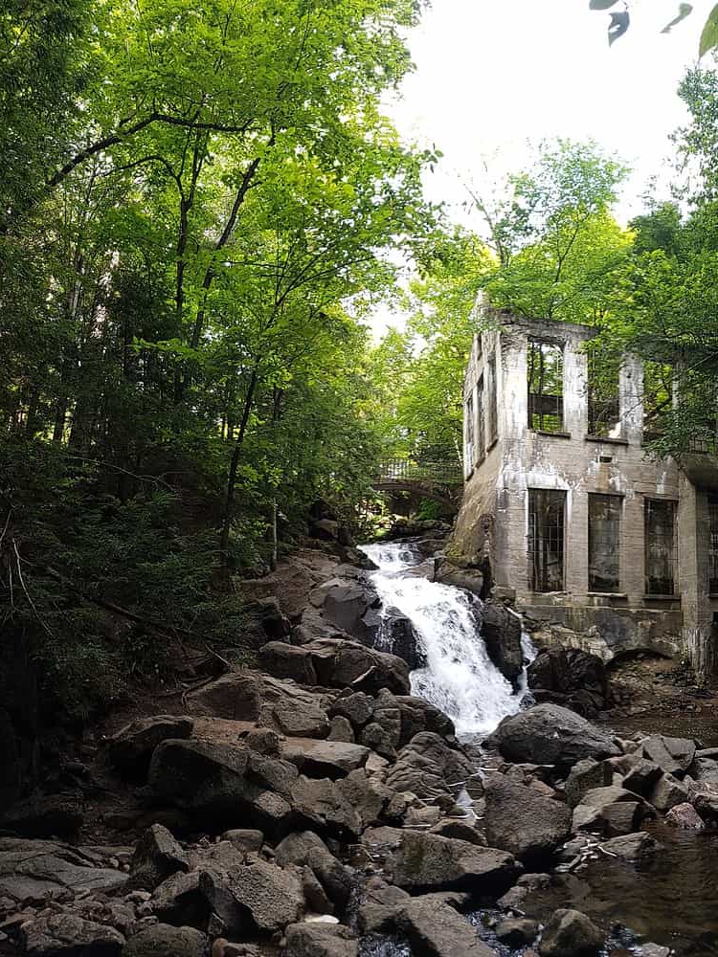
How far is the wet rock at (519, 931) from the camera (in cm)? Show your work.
Endpoints: (493, 932), (538, 932)
Physical span ≈ 29.0 cm
Span in the image = 538 − 493 = 45 px
Focal length ≈ 770 px
Depth = focal length × physical span ÷ span in the image = 770 × 29.0 ÷ 45 = 496.2 cm
